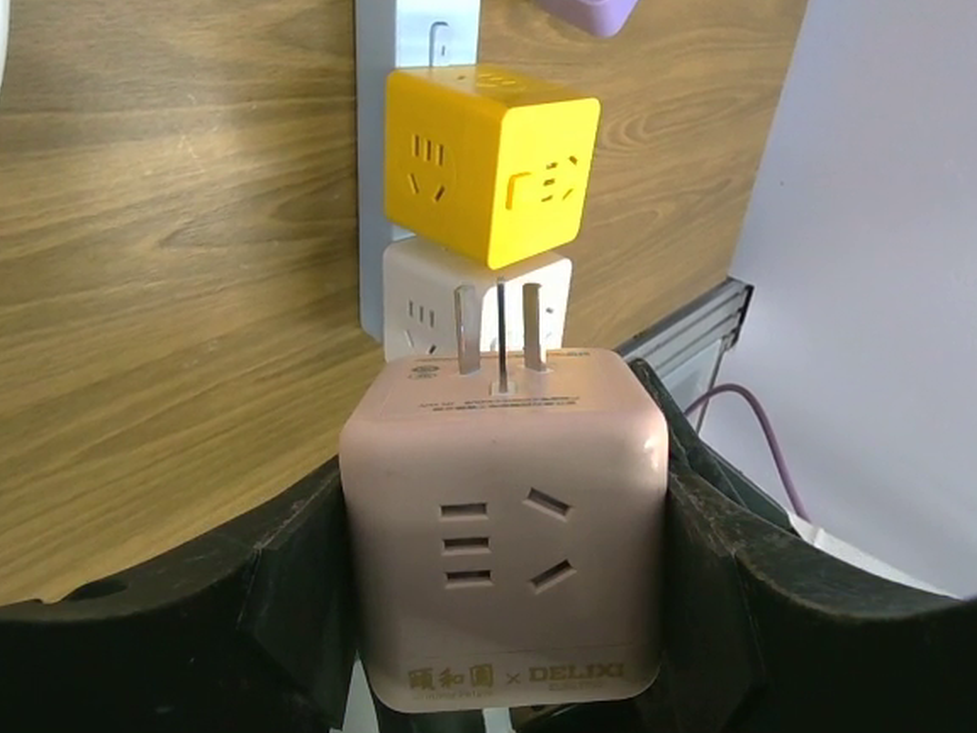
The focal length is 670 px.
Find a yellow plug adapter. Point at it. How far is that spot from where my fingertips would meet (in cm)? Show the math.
Where the fingertips would meet: at (514, 460), depth ≈ 14.9 cm
Yellow plug adapter: at (489, 145), depth ≈ 22.5 cm
Ahead = object depth - fingertip depth = 22.5 - 14.9 = 7.6 cm
Right of the fingertips ≈ -1.2 cm
Down from the fingertips ≈ -9.9 cm
Total distance = √(ahead² + right² + down²) = √(7.6² + (-1.2)² + (-9.9)²) = 12.5 cm
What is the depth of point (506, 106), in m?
0.220
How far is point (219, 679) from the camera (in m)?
0.075
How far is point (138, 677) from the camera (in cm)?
6.0
